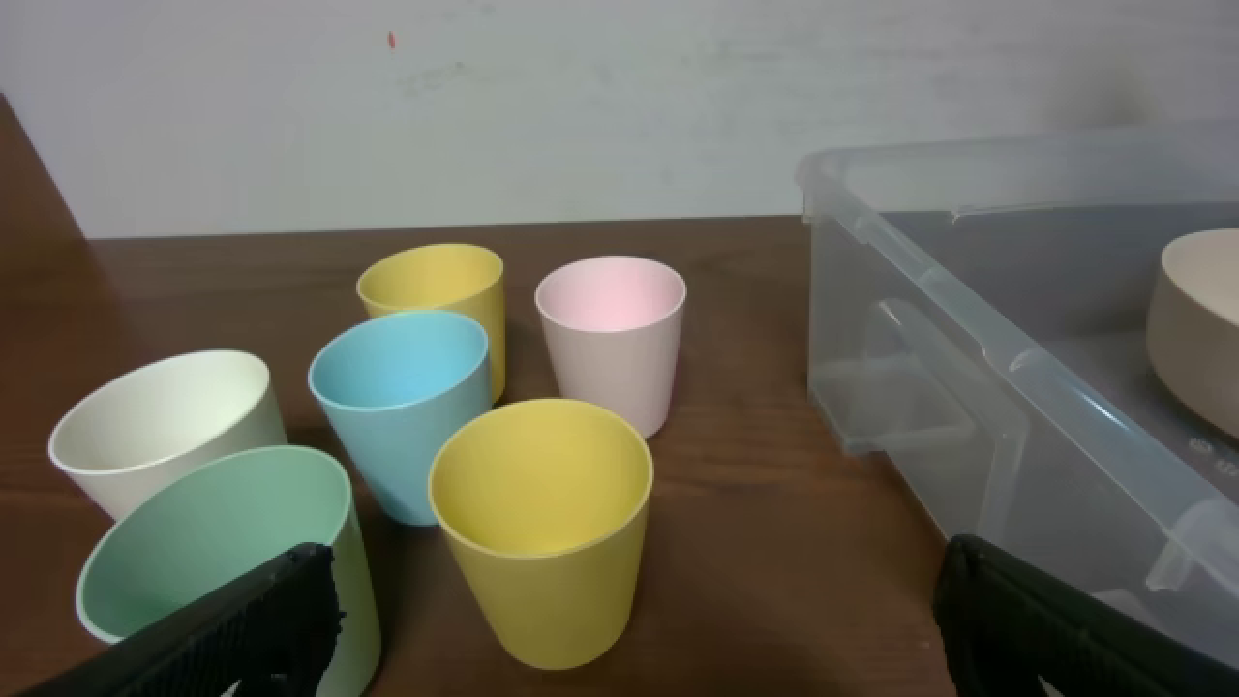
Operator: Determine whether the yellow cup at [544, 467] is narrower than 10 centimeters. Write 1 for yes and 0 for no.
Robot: 1
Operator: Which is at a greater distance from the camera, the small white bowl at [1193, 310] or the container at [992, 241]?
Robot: container
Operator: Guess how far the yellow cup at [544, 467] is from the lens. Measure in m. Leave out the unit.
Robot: 0.252
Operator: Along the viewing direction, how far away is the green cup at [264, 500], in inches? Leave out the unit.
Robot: 9.2
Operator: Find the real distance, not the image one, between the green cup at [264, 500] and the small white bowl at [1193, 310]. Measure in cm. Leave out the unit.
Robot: 41.6
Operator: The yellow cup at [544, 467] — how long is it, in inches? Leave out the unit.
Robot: 3.8
